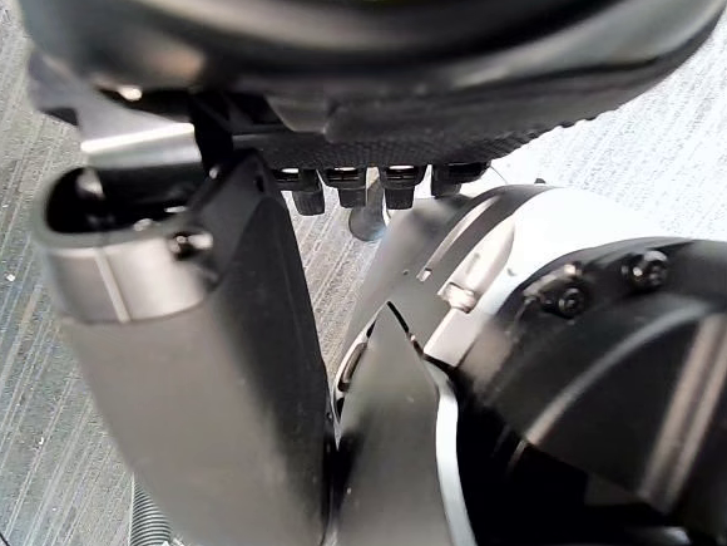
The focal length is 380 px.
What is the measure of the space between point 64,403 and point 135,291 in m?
0.850

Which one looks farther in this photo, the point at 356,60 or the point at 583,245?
the point at 583,245

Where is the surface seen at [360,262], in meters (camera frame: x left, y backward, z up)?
(0.006, -0.644, 0.017)

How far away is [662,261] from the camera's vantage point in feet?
0.278

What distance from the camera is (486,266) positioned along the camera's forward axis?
10.0 cm

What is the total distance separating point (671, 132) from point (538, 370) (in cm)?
71.8

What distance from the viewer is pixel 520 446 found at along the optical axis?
0.217ft

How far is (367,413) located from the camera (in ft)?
0.287

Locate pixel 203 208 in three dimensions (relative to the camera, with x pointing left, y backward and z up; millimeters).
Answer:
(19, -45, 7)

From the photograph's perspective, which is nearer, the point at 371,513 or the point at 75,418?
the point at 371,513

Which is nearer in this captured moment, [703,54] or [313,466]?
[313,466]

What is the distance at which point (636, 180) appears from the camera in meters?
0.602

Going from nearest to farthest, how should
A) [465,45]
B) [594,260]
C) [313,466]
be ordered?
[465,45] < [313,466] < [594,260]

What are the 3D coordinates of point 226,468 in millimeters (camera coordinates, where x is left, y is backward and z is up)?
(20, -55, -28)

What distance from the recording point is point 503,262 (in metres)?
0.098

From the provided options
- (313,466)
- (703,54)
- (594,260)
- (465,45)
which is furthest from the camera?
(703,54)

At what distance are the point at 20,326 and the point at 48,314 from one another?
0.188ft

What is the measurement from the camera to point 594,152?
1.955 ft

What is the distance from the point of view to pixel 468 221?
12.0 cm

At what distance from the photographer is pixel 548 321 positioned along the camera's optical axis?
3.25 inches

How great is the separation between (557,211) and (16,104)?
82.5 cm

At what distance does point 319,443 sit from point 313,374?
13 millimetres

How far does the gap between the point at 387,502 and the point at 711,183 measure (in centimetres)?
79.0
